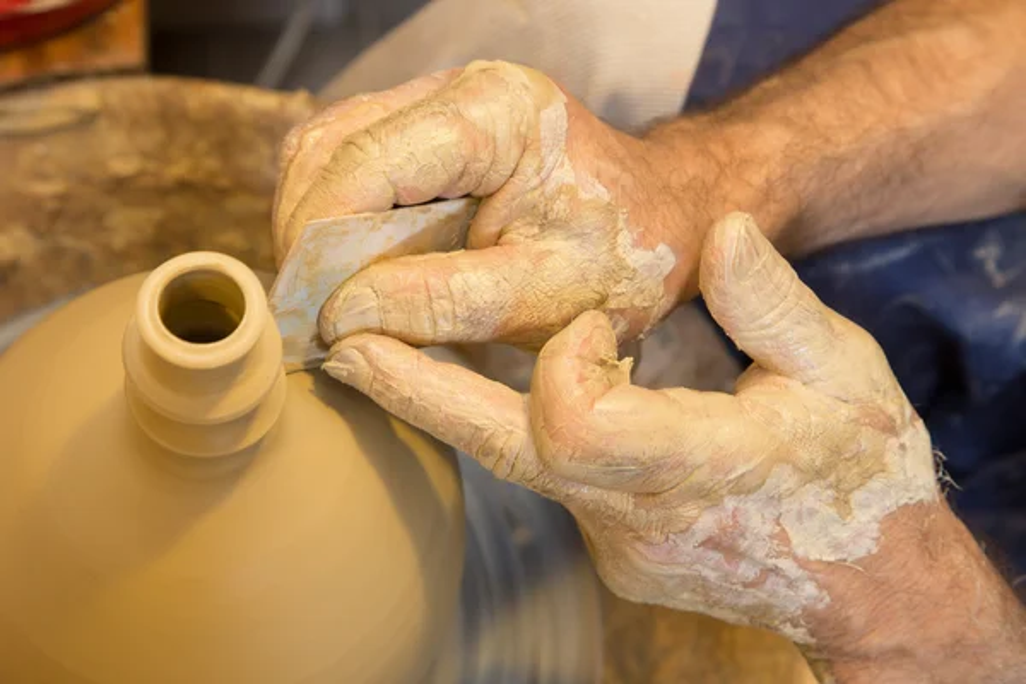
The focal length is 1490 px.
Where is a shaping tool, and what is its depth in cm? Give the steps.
Position in the image: (349, 257)
Opposite edges: (274, 317), (474, 199)
Apparent size = √((474 - 274)² + (317 - 199)²) = 232 px
Actual size ≈ 6.8 cm
Depth = focal length · actual size / apparent size = 1490 · 6.8 / 232 = 43.7 cm
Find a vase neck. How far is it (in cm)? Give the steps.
Position in the image: (204, 356)
Opposite edges: (195, 252), (211, 455)
Apparent size = √((211 - 195)² + (455 - 252)²) = 204 px
Actual size ≈ 5.4 cm
Depth = focal length · actual size / apparent size = 1490 · 5.4 / 204 = 39.4 cm
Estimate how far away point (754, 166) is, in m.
0.581
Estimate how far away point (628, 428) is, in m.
0.429
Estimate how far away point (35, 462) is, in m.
0.428
